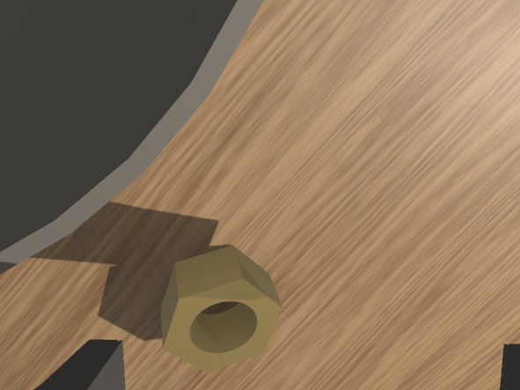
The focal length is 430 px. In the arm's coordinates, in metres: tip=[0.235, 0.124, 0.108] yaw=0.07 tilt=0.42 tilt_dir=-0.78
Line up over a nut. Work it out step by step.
Nut: pixel (224, 327)
Spot straight below the gripper: (263, 254)
Gap right in the image ≈ -0.016 m
Gap up in the image ≈ -0.021 m
Image right, in the arm's axes = (cos(yaw), sin(yaw)) = (cos(0.07), sin(0.07)) = (0.998, 0.070)
Image up, in the arm's axes = (-sin(yaw), cos(yaw)) = (-0.070, 0.998)
Move = gap right × image right + gap up × image up = -0.016 × (0.998, 0.070) + (-0.021) × (-0.070, 0.998) = (-0.014, -0.022) m
Target = tip + move = (0.235, 0.124) + (-0.014, -0.022) = (0.221, 0.102) m
Distance to move = √((-0.014)² + (-0.022)²) = 0.026 m
Already lined up (within 0.02 m)? 0.026 ≥ 0.02, so no
